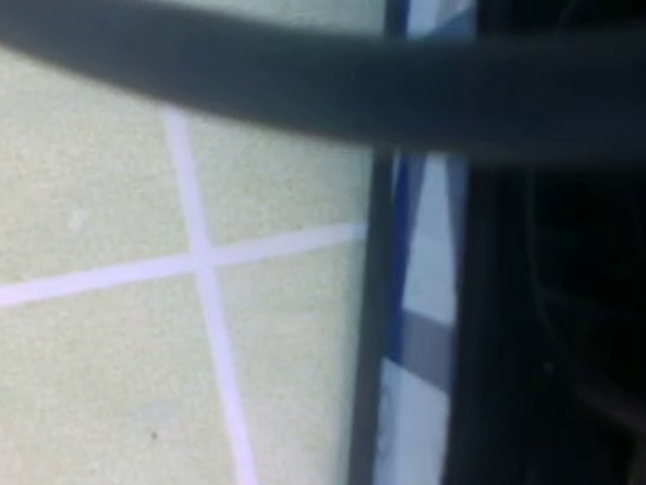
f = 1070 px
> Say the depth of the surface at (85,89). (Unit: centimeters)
14.9cm
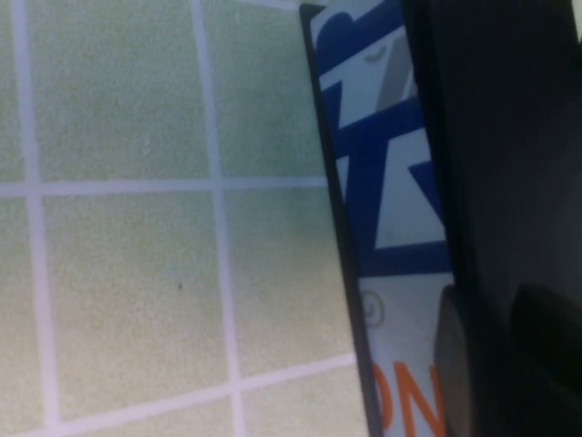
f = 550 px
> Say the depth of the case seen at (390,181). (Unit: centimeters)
12.2cm
